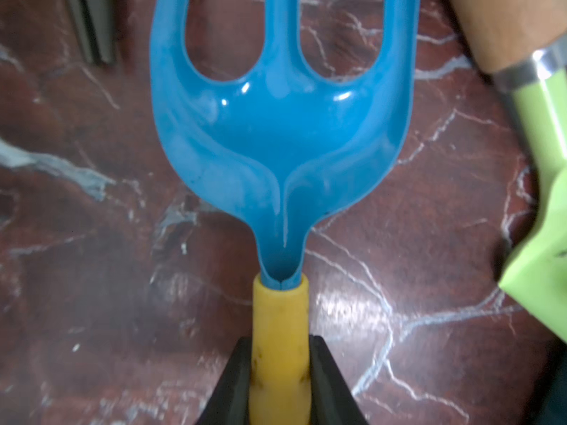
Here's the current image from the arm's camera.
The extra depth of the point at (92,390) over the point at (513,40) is 0.02 metres.
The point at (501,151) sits 0.10 metres from the camera.
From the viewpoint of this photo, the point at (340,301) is 0.10 metres away.
